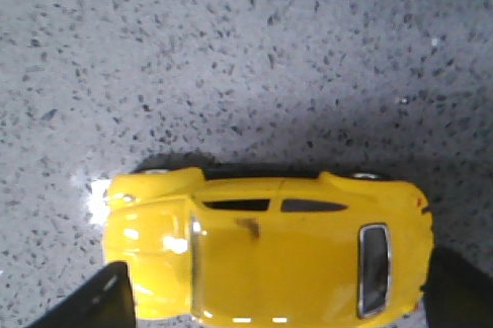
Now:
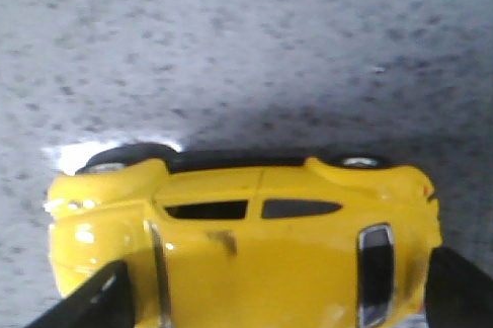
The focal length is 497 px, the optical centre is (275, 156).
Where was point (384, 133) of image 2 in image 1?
[407, 154]
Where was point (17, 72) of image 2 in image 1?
[108, 92]
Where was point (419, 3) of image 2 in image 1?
[438, 48]
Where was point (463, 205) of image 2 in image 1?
[476, 221]
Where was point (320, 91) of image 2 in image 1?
[354, 117]
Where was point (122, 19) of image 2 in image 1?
[196, 53]
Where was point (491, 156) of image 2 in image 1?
out of view
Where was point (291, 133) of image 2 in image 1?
[327, 151]
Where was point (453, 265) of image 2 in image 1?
on the gripper
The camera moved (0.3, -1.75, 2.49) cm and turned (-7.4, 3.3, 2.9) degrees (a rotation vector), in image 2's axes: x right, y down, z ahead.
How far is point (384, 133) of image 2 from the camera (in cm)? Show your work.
In image 1: (407, 154)
Lens distortion: small
With the camera's turn undone = (407, 154) rotated by (7.4, -3.3, -2.9) degrees = (376, 84)
Parallax in y = 84 - 133 = -49 px
Pixels from centre = 84 - 156 = -72 px
Depth = (focal length * move down - pixels from centre * move ahead) / parallax = (497 * (-1.75) - (-72) * 2.49) / (-49) = (-869.75 - (-179.28)) / (-49) = -690.47 / (-49) = 14.1 cm
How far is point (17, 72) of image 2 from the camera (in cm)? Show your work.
In image 1: (108, 92)
Lens distortion: small
With the camera's turn undone = (108, 92) rotated by (7.4, -3.3, -2.9) degrees = (66, 33)
Parallax in x = 66 - 17 = 49 px
Pixels from centre = 66 - 275 = -209 px
Depth = (focal length * move right - pixels from centre * move ahead) / parallax = (497 * 0.3 - (-209) * 2.49) / 49 = (149.1 - (-520.41)) / 49 = 669.51 / 49 = 13.7 cm
